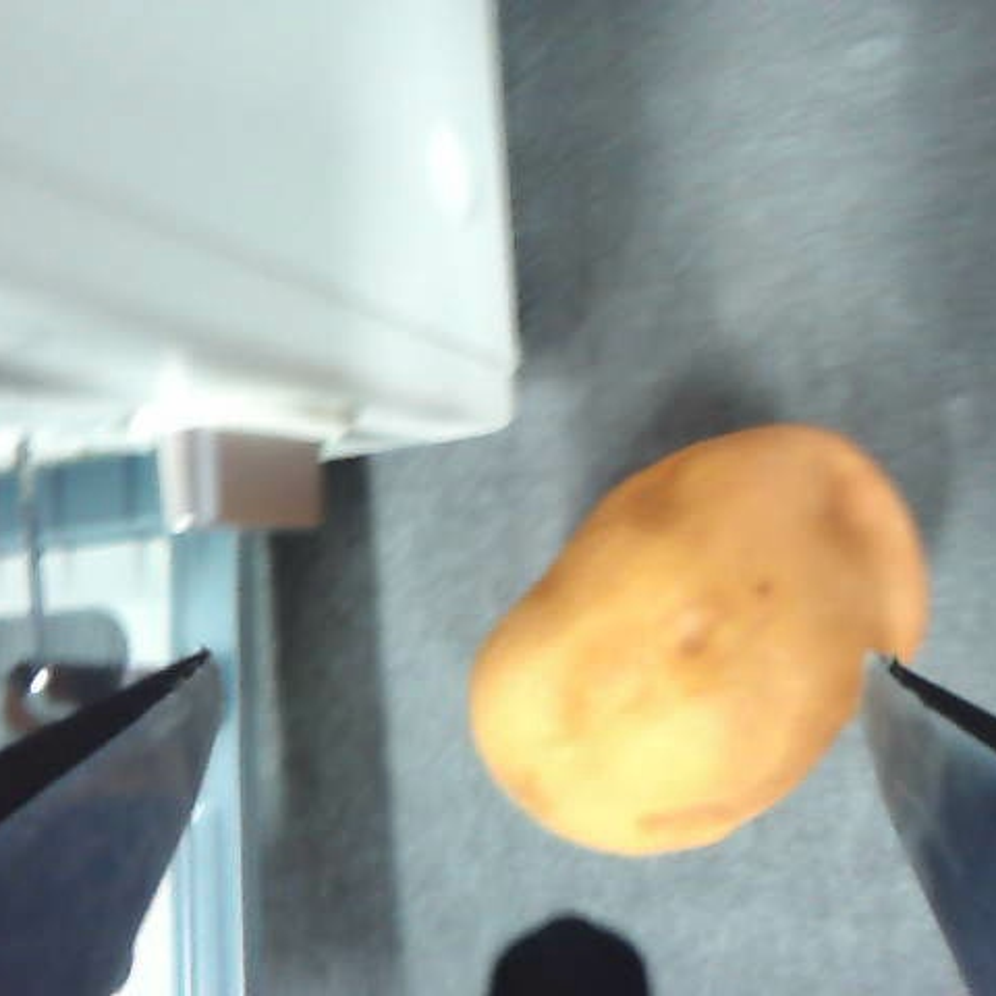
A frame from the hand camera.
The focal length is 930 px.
Q: Give the lateral move that would center the gripper on the potato. (in millimeters) Answer in JSON. Count right as positive.
A: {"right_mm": 24}
Q: How far ahead, along the approach direction, is the potato from the gripper fingers? (in millimeters) Answer in JSON.
A: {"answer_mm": 22}
